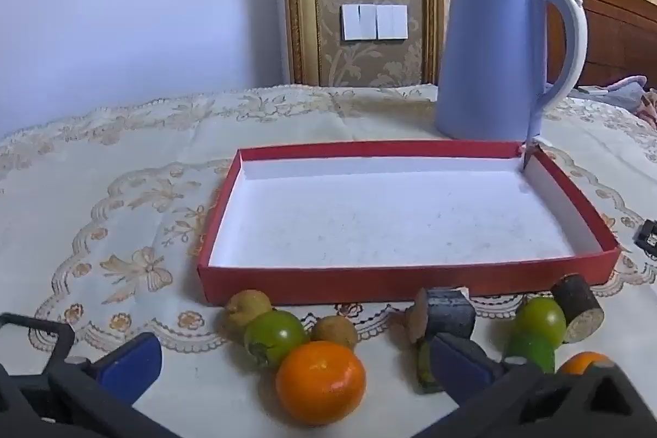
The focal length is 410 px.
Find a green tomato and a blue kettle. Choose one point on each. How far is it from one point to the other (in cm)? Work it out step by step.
Green tomato: pixel (273, 334), depth ≈ 21.8 cm
Blue kettle: pixel (494, 93), depth ≈ 43.3 cm
Difference in the image plane ≈ 34.3 cm
Depth difference = 43.3 − 21.8 = 21.5 cm
Distance = √(difference in the image plane² + depth difference²) = √(34.3² + 21.5²) = 40.5 cm
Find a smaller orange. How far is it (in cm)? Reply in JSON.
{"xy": [322, 378], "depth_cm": 19.0}
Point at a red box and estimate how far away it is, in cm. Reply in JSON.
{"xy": [355, 221], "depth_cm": 34.8}
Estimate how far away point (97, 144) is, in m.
0.559
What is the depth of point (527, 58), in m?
0.401
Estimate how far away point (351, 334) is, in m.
0.228
